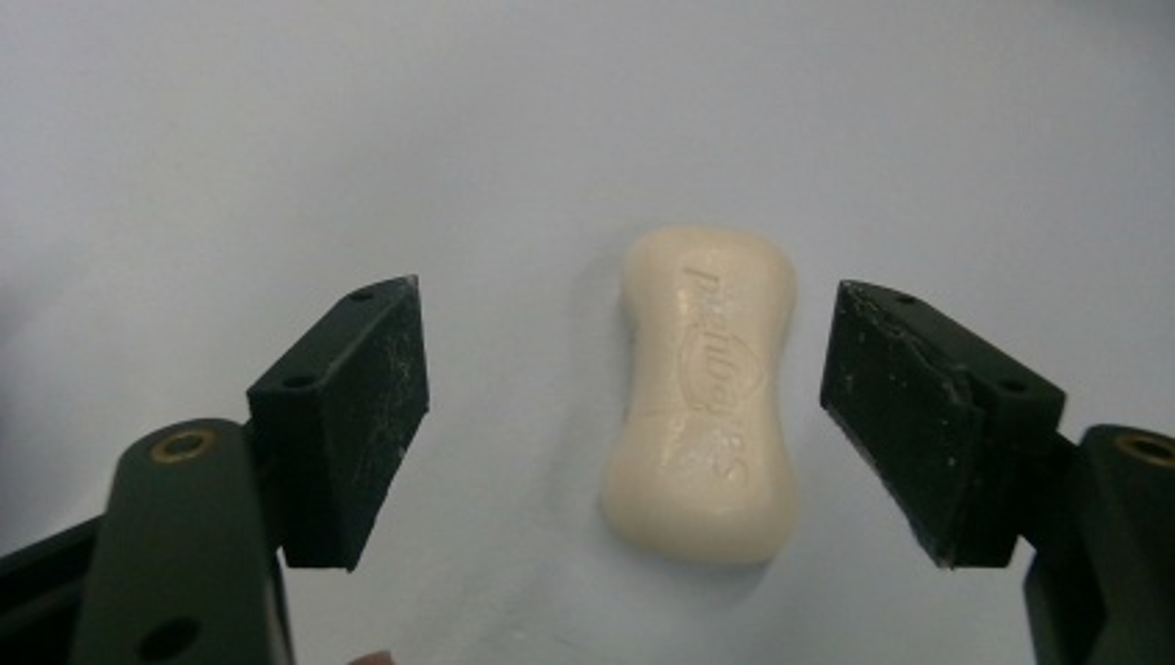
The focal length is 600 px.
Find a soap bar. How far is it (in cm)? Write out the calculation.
Position in the image: (699, 477)
Edge pixels: (699, 228), (699, 561)
Apparent size = 561 - 228 = 333 px
Physical size ≈ 9.0 cm
Depth = focal length · physical size / apparent size = 600 · 9.0 / 333 = 16.2 cm
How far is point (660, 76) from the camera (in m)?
0.223
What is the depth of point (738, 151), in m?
0.215
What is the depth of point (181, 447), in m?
0.073
